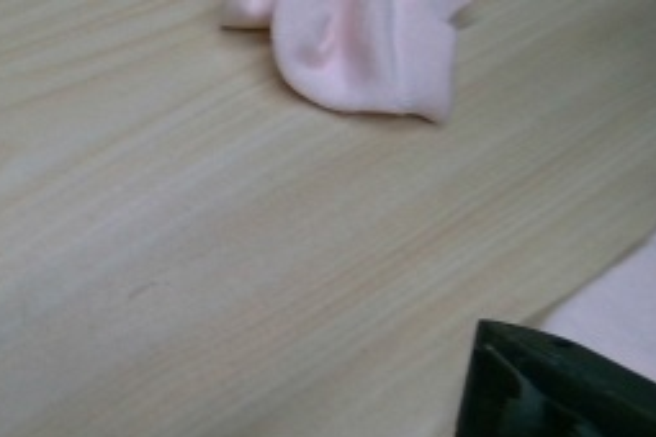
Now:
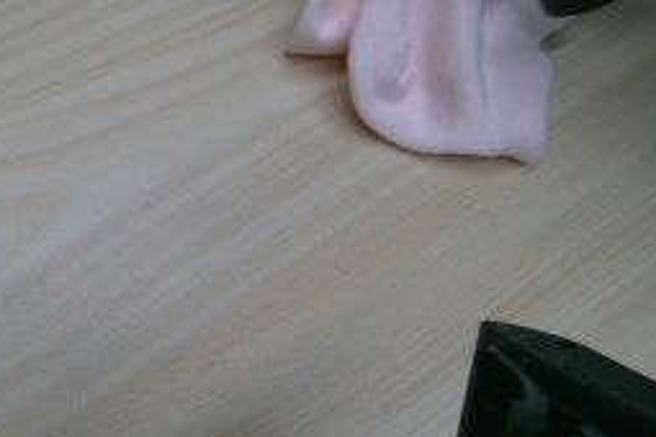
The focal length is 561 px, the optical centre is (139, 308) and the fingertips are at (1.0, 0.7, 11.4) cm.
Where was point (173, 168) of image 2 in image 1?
[115, 122]
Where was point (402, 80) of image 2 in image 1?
[322, 48]
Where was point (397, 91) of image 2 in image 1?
[317, 56]
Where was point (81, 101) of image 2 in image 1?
[34, 65]
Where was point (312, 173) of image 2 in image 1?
[240, 128]
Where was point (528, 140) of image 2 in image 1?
[434, 99]
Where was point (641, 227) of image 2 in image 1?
[538, 178]
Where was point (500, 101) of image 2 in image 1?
[407, 64]
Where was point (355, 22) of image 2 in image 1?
out of view
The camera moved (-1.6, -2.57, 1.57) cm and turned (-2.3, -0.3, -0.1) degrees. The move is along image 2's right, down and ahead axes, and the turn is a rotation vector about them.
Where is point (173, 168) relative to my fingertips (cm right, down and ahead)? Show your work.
Same point in image 1: (115, 122)
Lens distortion: small
Corrected for the turn = (115, 122) rotated by (2.3, 0.3, 0.1) degrees = (118, 97)
Parallax in y = 97 - 168 = -71 px
Pixels from centre = 97 - 308 = -211 px
Depth = (focal length × move down - pixels from centre × move ahead) / parallax = (561 × (-2.57) - (-211) × 1.57) / (-71) = (-1441.77 - (-331.27)) / (-71) = -1110.5 / (-71) = 15.6 cm
Right of the camera = (x - centre x) × depth / focal length = (173 - 139) × 15.6 / 561 = 0.9 cm
Down from the camera = (y - centre y) × depth / focal length = (168 - 308) × 15.6 / 561 = -3.9 cm
From the fingertips = (right, down, depth) - fingertips = (0.9, -3.9, 15.6) - (1.0, 0.7, 11.4) = (-0.1, -4.6, 4.2) cm
Between the fingers? no
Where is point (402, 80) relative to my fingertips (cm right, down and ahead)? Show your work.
Same point in image 1: (322, 48)
Lens distortion: small
Corrected for the turn = (322, 48) rotated by (2.3, 0.3, 0.1) degrees = (329, 20)
Parallax in x = 329 - 402 = -73 px
Pixels from centre = 329 - 139 = 190 px
Depth = (focal length × move right - pixels from centre × move ahead) / parallax = (561 × (-1.6) - 190 × 1.57) / (-73) = (-897.6 - 298.3) / (-73) = -1195.9 / (-73) = 16.4 cm
Right of the camera = (x - centre x) × depth / focal length = (402 - 139) × 16.4 / 561 = 7.7 cm
Down from the camera = (y - centre y) × depth / focal length = (80 - 308) × 16.4 / 561 = -6.7 cm
From the fingertips = (right, down, depth) - fingertips = (7.7, -6.7, 16.4) - (1.0, 0.7, 11.4) = (6.7, -7.4, 5.0) cm
Between the fingers? no
